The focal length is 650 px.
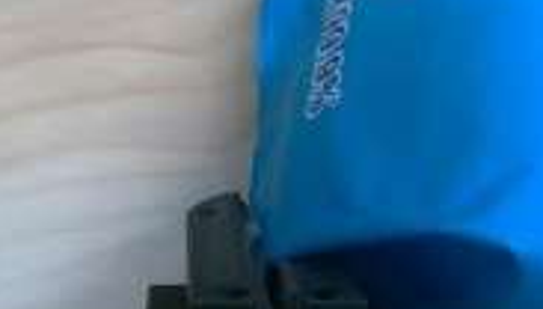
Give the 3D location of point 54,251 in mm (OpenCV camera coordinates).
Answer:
(-43, 19, 123)

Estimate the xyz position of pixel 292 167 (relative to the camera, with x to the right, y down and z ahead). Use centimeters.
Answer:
(0.3, 0.2, 9.2)

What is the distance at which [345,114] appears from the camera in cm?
9.0

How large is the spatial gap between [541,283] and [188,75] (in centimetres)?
9.2

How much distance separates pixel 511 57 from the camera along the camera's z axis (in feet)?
0.309

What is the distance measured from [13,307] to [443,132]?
3.31 inches

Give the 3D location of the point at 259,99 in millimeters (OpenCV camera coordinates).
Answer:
(-3, -12, 142)

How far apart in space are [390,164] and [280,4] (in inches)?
2.25

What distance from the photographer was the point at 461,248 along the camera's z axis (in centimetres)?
7.7

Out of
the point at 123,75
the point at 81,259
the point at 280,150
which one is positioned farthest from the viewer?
the point at 123,75

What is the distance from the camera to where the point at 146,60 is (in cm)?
14.7

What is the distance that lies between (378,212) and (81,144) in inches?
3.01

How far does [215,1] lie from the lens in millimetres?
157

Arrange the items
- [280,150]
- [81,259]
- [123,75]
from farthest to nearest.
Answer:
[123,75]
[81,259]
[280,150]

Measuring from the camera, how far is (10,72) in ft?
0.465

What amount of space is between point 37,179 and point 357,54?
0.073m

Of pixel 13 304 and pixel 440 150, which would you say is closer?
pixel 440 150

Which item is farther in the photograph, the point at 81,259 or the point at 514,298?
the point at 81,259

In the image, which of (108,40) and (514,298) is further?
(108,40)

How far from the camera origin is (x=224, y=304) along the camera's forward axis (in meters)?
0.076

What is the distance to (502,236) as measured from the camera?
0.243ft

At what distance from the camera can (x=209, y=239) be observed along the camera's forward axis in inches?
3.57
